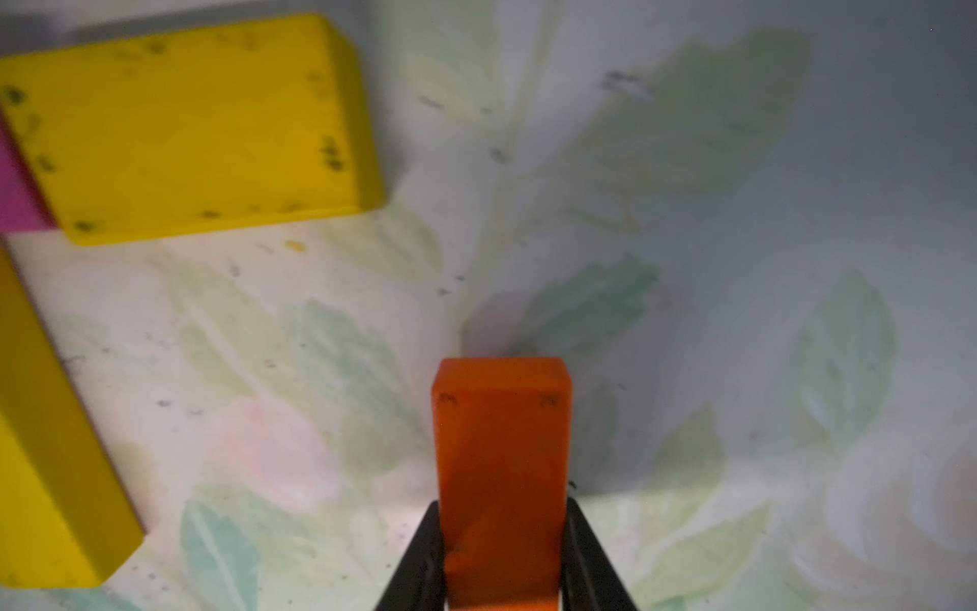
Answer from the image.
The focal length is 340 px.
1. The chipped short yellow block at (185, 127) is the target. How far do I shift sideways and vertically to align?
54 mm to the left / 88 mm up
2. Under 20 mm from my fingertips to the smooth orange rectangular block at (503, 439)?
no
3. What's the range from the camera to the chipped short yellow block at (185, 127)?
60 mm
